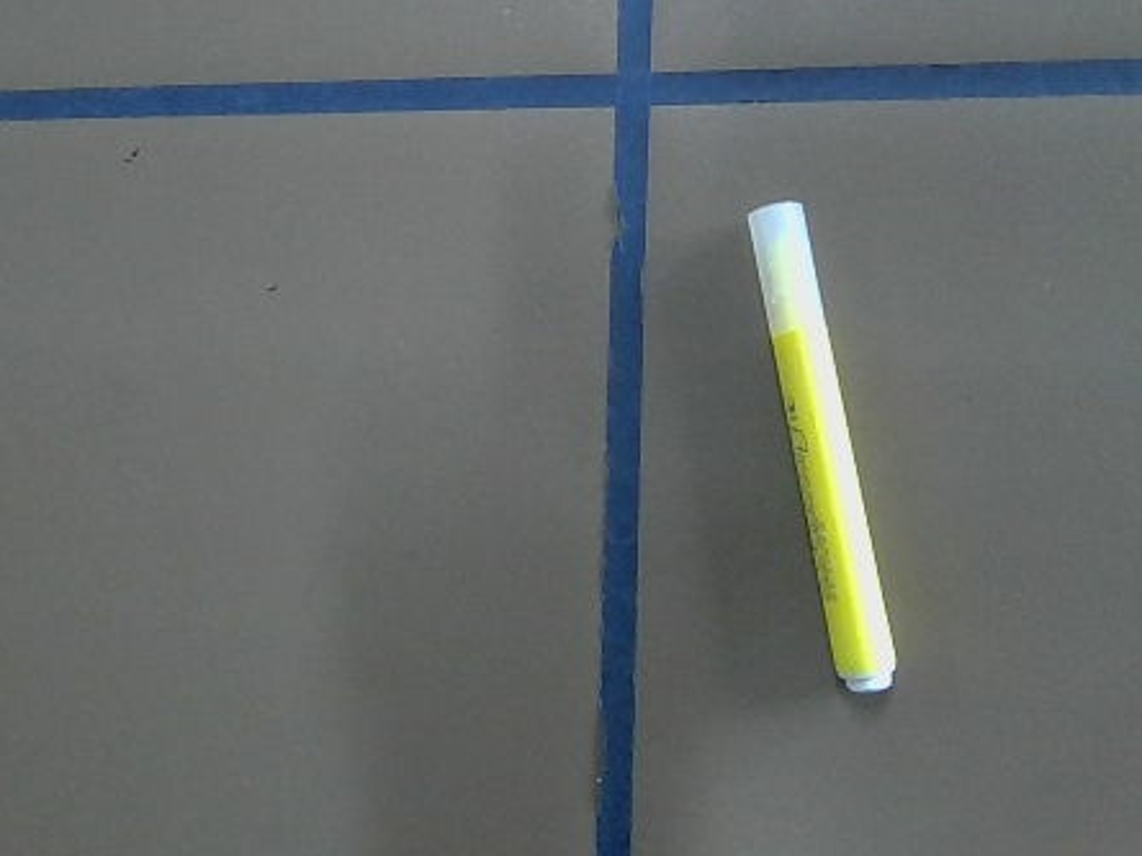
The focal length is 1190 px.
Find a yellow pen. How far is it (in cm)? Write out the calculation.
Pixel: (834, 505)
Edge pixels: (770, 204), (870, 690)
Apparent size = √((870 − 770)² + (690 − 204)²) = 496 px
Actual size ≈ 13.3 cm
Depth = focal length × actual size ÷ apparent size = 1190 × 13.3 ÷ 496 = 31.9 cm
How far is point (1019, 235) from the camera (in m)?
0.33
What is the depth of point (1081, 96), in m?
0.33
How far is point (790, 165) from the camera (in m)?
0.34
